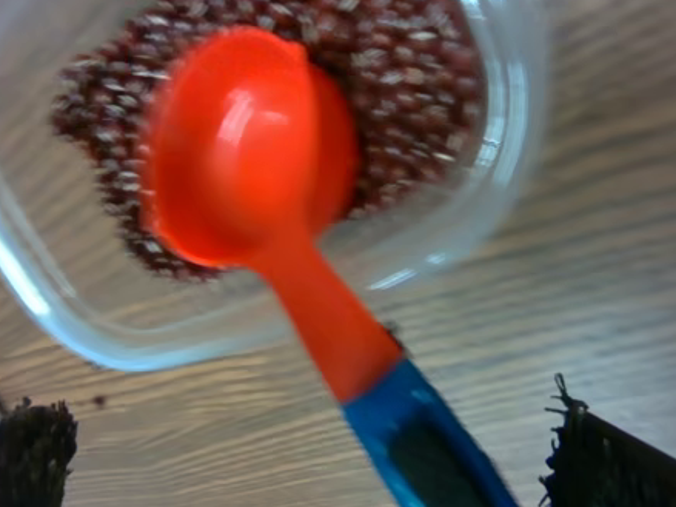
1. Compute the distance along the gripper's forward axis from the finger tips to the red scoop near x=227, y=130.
3 inches
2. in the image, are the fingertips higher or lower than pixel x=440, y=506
higher
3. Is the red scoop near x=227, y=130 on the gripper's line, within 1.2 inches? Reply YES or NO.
NO
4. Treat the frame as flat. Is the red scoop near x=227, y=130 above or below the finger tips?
above
